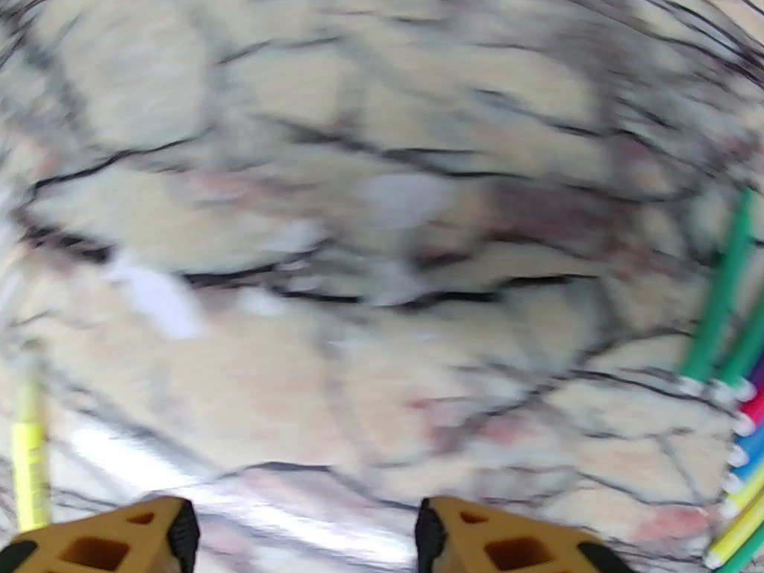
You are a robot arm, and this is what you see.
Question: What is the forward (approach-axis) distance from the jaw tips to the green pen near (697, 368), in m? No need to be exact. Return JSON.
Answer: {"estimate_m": 0.07}

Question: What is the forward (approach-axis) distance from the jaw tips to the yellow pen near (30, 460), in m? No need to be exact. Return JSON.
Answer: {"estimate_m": 0.07}

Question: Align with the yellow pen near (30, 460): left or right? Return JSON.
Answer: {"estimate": "left"}

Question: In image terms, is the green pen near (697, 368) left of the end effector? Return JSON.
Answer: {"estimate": false}

